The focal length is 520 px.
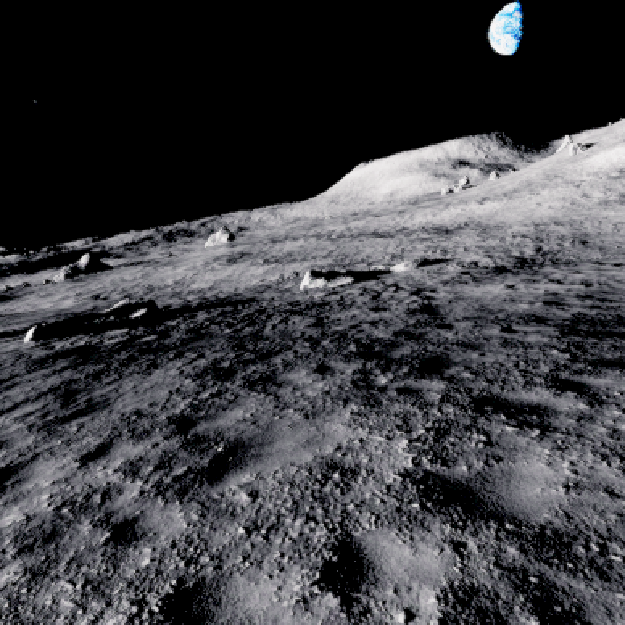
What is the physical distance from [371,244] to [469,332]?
4844 centimetres

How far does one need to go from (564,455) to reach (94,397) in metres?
7.93

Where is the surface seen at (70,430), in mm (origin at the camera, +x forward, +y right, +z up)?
(7727, -3574, -1688)

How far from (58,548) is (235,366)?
6.39 metres

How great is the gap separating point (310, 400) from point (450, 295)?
41.1 ft

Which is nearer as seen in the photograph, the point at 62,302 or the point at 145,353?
the point at 145,353

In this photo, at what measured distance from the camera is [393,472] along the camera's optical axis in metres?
4.93

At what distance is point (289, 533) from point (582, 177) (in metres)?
71.8

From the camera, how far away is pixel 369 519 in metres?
4.22

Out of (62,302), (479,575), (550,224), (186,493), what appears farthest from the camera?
(62,302)

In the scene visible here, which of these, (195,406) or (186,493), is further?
(195,406)

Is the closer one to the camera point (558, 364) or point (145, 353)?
point (558, 364)

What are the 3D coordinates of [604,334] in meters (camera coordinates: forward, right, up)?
(9.17, 4.93, -0.30)

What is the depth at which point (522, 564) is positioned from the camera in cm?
343

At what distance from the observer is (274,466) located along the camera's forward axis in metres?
5.50

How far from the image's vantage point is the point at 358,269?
40.5m

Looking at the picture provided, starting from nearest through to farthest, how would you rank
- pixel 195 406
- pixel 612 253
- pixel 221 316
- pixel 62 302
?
1. pixel 195 406
2. pixel 221 316
3. pixel 612 253
4. pixel 62 302

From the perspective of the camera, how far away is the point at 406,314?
1520 centimetres

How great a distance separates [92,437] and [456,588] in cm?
554

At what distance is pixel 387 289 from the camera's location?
83.4 feet

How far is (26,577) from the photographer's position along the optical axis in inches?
161

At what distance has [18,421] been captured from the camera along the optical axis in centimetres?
868

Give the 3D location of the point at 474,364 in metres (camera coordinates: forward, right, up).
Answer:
(8.34, 2.48, -0.75)
